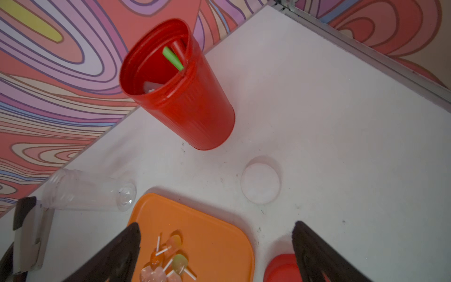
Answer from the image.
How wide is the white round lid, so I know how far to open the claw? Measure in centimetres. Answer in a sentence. The width across the white round lid works out to 5.3 centimeters.
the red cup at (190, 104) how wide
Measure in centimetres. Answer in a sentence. The red cup at (190, 104) measures 9.4 centimeters across.
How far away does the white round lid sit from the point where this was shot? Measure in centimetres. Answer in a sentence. The camera is separated from the white round lid by 22.3 centimeters.
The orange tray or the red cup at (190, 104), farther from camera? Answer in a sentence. Of the orange tray and the red cup at (190, 104), the more distant from the viewpoint is the orange tray.
